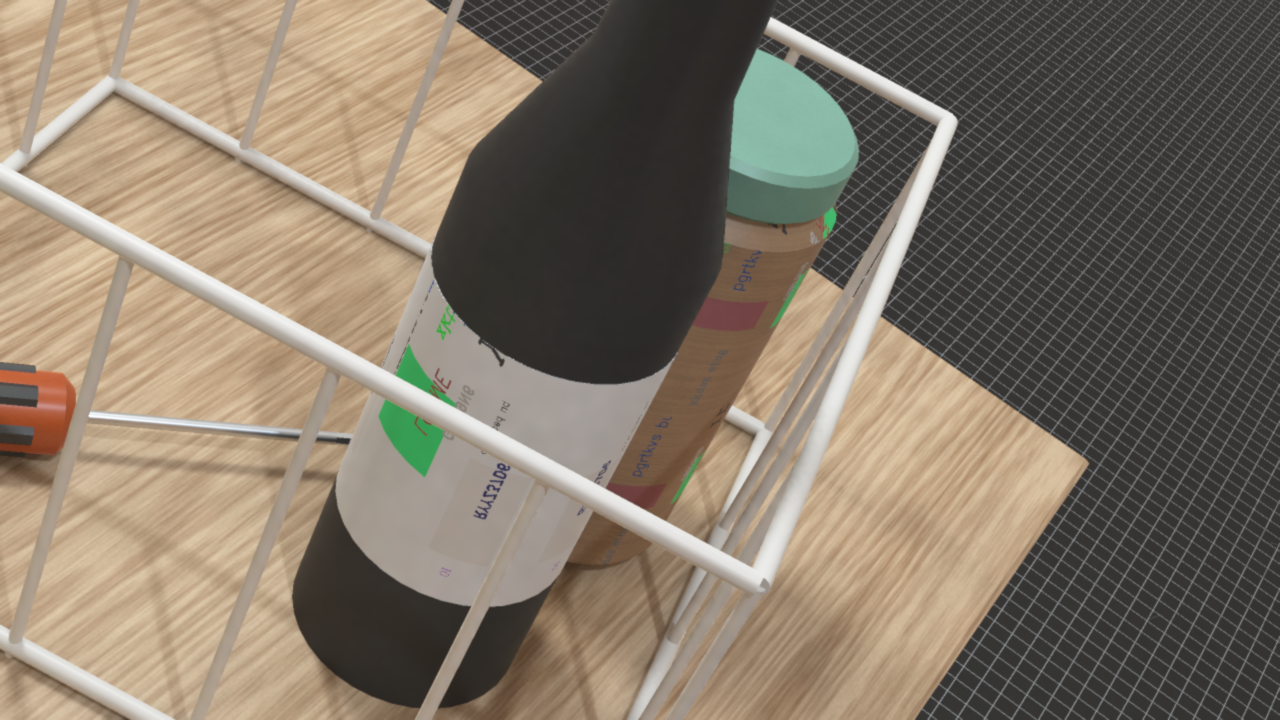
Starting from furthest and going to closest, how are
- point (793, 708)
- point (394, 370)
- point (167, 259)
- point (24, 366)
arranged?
point (793, 708), point (24, 366), point (394, 370), point (167, 259)

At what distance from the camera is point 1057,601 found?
173.8 centimetres

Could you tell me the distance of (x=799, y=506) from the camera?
41.5 cm

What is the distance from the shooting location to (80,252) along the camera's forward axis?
0.582m

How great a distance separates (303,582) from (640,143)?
163 millimetres

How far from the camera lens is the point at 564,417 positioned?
0.446m

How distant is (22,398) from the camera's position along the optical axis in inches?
19.86

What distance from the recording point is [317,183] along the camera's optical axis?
63.7 centimetres

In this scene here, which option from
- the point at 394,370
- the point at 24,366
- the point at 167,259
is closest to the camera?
the point at 167,259

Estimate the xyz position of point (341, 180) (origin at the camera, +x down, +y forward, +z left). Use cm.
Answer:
(-5.7, 65.2, 9.5)

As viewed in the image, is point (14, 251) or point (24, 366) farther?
point (14, 251)

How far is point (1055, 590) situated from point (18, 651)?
4.511 ft

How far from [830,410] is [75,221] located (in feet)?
0.528

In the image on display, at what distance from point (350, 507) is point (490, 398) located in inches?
2.40

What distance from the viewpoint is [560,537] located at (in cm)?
48.0

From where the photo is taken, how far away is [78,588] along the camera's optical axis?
1.628 feet

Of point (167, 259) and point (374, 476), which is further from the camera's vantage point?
point (374, 476)

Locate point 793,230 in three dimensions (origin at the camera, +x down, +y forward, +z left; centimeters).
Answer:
(-3.1, 49.5, -3.7)

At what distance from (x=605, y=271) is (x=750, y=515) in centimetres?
11.8

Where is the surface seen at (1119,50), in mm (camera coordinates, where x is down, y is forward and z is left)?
(-388, 2582, -602)

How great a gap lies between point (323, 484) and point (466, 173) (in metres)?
0.144

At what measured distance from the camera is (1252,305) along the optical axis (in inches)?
88.01

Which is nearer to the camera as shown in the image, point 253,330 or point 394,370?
point 394,370
